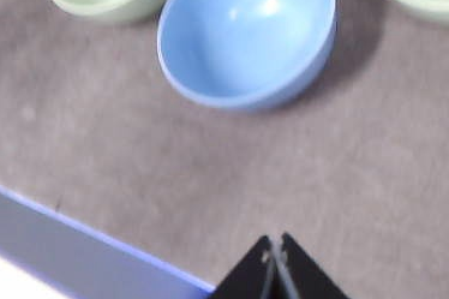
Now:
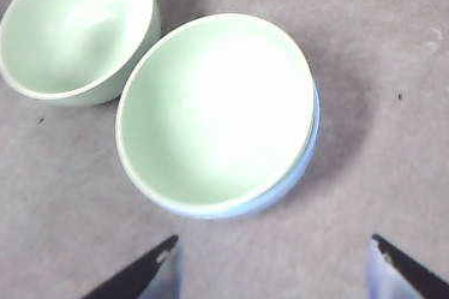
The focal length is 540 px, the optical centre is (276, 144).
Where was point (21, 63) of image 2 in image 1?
out of view
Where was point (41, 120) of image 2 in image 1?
[86, 40]
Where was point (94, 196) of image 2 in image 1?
[133, 104]
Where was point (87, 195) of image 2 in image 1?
[126, 104]
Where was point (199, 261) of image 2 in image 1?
[226, 155]
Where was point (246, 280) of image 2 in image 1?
[269, 170]
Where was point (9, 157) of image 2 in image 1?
[59, 76]
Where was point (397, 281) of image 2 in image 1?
on the gripper
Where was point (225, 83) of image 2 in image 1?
out of view
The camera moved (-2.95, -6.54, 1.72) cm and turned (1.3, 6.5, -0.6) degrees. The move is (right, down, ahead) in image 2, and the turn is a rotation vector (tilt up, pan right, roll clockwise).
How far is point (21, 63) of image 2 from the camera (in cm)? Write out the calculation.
In image 1: out of view, so can't triangulate
Estimated depth ≈ 43.9 cm
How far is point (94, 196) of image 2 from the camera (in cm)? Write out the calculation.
In image 1: (133, 104)
Lens distortion: small
Without the rotation = (133, 104) rotated by (-1.3, -6.5, 0.6) degrees = (66, 113)
Shift in y = 113 - 196 = -83 px
Pixels from centre = 113 - 144 = -31 px
Depth = (focal length * move down - pixels from centre * move ahead) / shift = (540 * (-6.54) - (-31) * 1.72) / (-83) = (-3531.6 - (-53.32)) / (-83) = -3478.28 / (-83) = 41.9 cm
